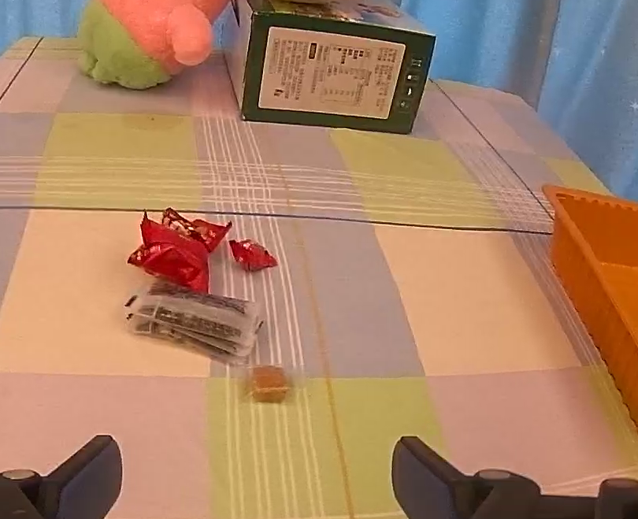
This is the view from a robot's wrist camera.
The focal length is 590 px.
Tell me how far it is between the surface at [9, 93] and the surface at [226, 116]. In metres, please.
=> 0.263
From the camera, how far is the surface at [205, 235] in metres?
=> 0.445
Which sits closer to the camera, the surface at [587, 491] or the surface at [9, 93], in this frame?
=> surface at [587, 491]
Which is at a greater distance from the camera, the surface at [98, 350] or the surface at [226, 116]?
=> surface at [226, 116]
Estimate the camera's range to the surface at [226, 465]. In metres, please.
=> 0.317
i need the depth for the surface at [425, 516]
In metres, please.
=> 0.114
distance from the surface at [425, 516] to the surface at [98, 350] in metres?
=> 0.296
